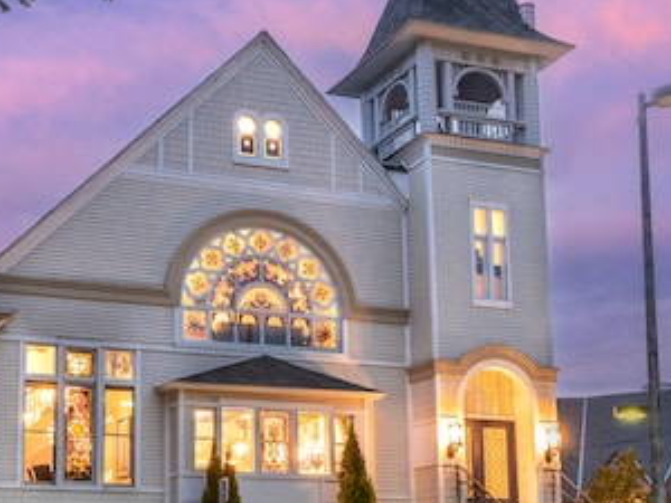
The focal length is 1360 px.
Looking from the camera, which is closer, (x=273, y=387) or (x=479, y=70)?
(x=273, y=387)

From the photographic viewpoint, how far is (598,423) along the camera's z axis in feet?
245

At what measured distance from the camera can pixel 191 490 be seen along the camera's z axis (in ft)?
78.4

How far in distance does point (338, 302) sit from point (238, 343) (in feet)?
7.70

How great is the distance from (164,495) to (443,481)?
5.44 metres

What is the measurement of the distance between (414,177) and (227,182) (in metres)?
4.11

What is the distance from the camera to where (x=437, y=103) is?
1113 inches

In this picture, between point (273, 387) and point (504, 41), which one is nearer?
point (273, 387)

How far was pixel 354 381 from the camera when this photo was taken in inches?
1039

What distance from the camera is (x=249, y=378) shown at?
24306 millimetres

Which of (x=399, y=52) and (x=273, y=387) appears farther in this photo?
(x=399, y=52)

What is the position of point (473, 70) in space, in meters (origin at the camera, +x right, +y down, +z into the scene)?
(2.87, -3.80, 28.86)

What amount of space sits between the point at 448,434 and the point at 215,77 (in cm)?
817

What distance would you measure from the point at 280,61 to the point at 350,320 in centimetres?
530

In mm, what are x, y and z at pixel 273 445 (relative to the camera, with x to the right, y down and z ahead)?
(-1126, 3562, 24838)

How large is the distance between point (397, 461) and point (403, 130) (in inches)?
275

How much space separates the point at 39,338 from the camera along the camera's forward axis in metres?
23.5

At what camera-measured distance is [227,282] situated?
2579cm

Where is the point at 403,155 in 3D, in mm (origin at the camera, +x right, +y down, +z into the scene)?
(1397, -1985, 28286)

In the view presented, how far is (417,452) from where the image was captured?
2653 centimetres

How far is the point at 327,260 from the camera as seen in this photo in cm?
2674
